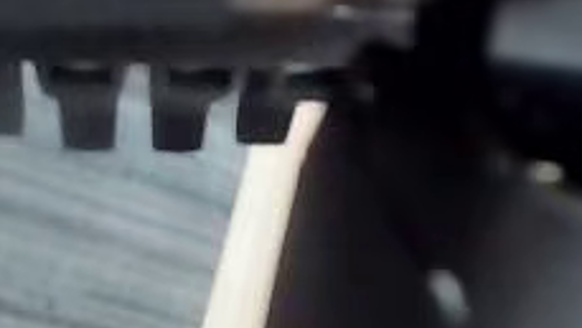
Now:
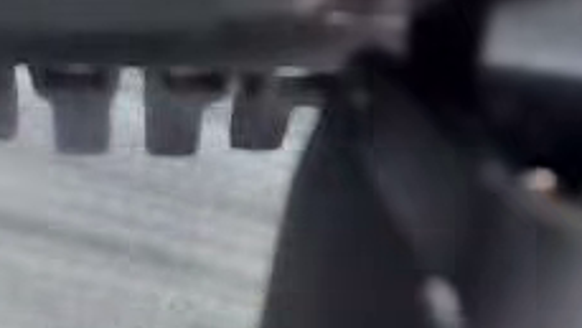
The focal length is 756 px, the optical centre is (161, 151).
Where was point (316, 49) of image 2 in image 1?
on the gripper
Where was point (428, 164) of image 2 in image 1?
on the gripper
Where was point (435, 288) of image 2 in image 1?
on the gripper
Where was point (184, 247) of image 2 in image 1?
[82, 214]
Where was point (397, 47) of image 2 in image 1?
on the gripper
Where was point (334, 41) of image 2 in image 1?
on the gripper
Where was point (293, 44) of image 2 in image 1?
on the gripper
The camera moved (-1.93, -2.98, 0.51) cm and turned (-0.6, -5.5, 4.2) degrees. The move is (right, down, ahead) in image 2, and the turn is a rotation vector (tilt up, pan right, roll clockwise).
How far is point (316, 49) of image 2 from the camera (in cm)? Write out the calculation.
Same point in image 1: it moves with the camera, so can't triangulate
Depth by eye ≈ 6.7 cm
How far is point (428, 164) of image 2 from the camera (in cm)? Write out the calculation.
Same point in image 1: it moves with the camera, so can't triangulate
Depth by eye ≈ 5.1 cm
